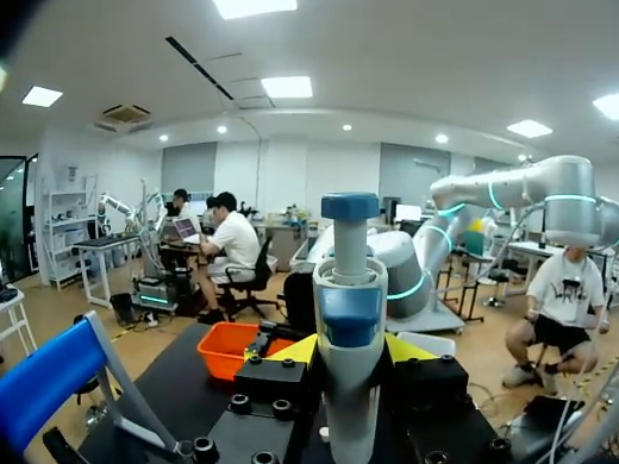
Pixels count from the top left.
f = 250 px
farther from lens, the surface at (369, 140) or the surface at (473, 112): the surface at (369, 140)
the surface at (279, 169) camera range: 506 centimetres
distance between the surface at (369, 140) and the surface at (289, 238): 281 centimetres
